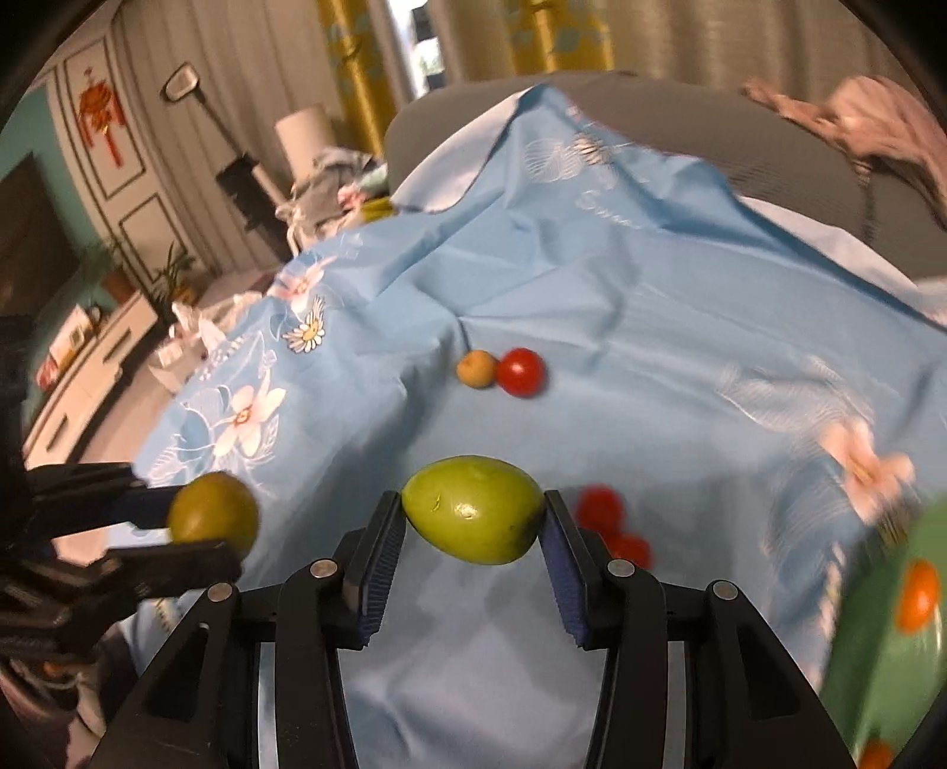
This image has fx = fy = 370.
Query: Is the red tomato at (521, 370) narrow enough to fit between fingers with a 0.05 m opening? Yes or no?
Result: Yes
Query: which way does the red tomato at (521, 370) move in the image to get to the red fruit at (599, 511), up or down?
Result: Down
